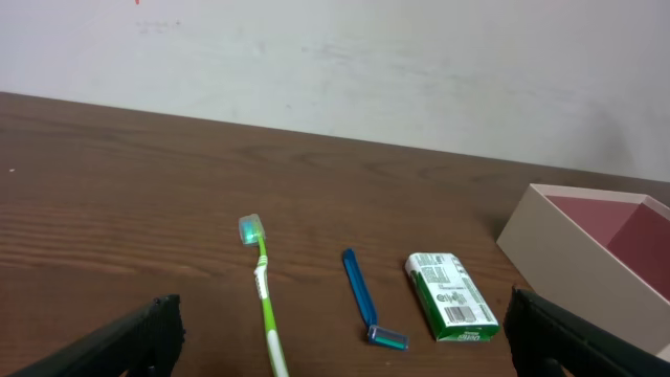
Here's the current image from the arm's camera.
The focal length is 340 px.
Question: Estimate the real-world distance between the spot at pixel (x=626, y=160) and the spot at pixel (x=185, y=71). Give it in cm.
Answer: 90.9 cm.

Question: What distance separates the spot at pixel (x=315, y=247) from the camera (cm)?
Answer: 36.4 cm.

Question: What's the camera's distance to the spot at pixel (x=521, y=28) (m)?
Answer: 0.553 m.

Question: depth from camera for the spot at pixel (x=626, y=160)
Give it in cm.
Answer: 74.2 cm.

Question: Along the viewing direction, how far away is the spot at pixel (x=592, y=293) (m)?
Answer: 0.303 m.

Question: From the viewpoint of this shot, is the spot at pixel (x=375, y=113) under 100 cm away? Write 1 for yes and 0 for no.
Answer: 1

